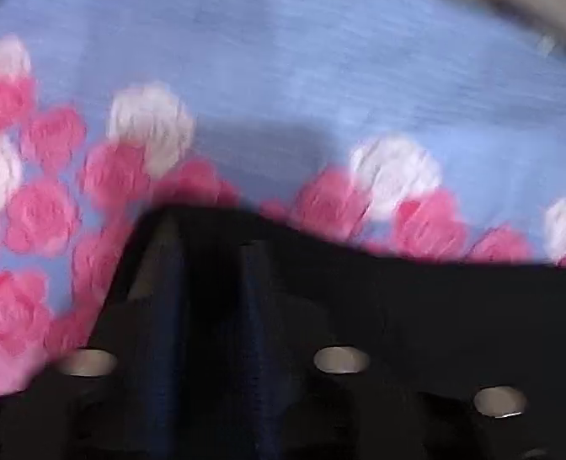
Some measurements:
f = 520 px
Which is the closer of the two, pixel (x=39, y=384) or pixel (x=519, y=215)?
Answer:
pixel (x=39, y=384)
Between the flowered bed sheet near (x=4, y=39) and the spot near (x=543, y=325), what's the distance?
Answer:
0.284 metres
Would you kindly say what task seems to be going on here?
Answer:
It looks as though the gripper may be handling a dark item lying on a flowered fabric, though I can't be certain of the exact task.
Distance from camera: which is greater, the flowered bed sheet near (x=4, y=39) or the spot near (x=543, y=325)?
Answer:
the flowered bed sheet
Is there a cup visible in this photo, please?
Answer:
No, I'm afraid there is no cup in view.
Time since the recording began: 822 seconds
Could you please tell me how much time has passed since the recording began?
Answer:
Certainly, 822 seconds have passed since the recording began.
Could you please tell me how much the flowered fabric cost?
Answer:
I'm sorry, but the price of the fabric can't be told from the photo.
